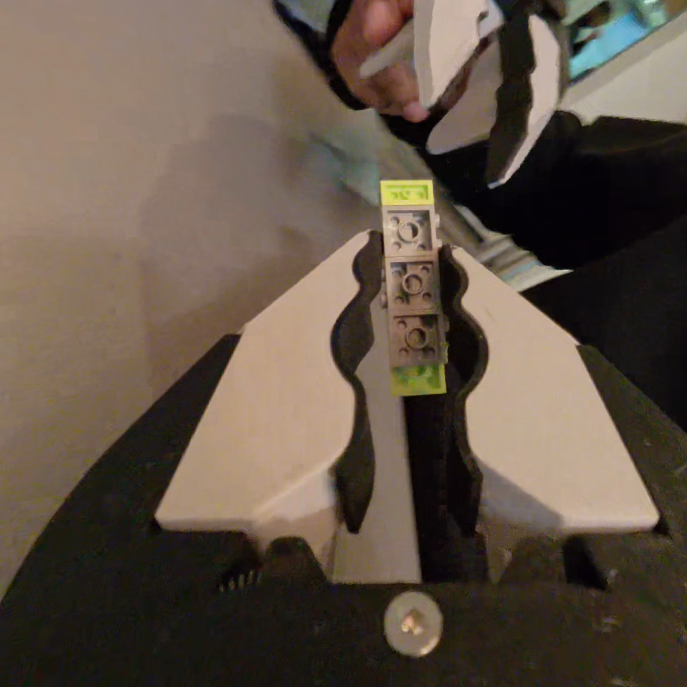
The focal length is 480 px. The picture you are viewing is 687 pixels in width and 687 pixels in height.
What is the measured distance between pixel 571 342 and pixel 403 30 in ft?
0.454

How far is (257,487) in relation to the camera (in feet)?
0.239

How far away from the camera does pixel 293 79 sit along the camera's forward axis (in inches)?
13.50

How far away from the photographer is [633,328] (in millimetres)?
273

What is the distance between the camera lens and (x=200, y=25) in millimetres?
274

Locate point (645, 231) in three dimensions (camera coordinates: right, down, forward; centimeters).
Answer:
(24.1, -8.9, 34.3)

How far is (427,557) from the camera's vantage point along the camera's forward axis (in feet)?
0.731

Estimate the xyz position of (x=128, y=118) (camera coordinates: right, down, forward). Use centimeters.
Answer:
(-8.2, -9.0, 19.9)

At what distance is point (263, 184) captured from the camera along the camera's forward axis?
25.3cm

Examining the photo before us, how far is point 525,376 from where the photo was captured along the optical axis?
83mm

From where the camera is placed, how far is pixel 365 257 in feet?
0.406

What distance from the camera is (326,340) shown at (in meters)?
0.096

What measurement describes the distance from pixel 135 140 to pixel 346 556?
178mm

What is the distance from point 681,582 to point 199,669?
0.053 m

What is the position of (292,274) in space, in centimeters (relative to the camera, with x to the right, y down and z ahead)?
(-2.2, -3.5, 24.0)
